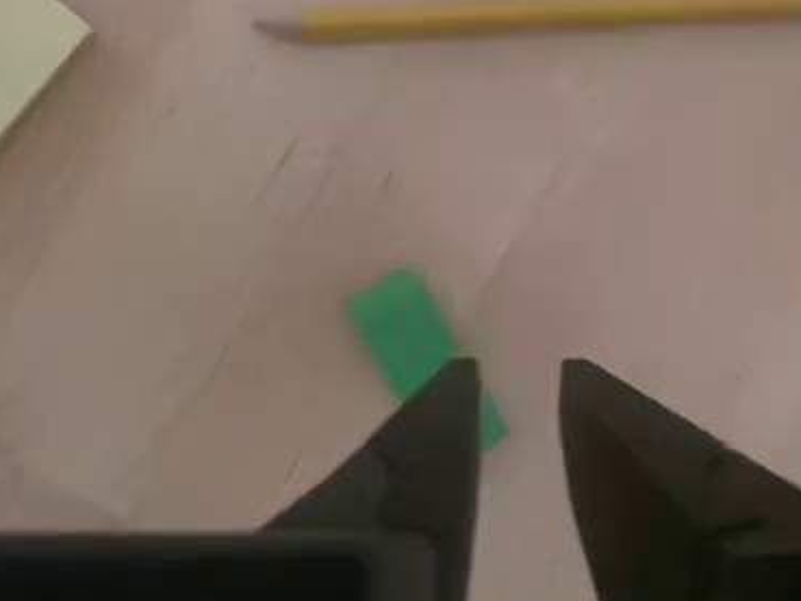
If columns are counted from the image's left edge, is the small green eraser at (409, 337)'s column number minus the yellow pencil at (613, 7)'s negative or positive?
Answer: negative
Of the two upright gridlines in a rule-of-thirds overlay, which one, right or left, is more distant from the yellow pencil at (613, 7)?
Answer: left
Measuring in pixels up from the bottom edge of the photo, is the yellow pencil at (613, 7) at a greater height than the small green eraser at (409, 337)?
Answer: yes
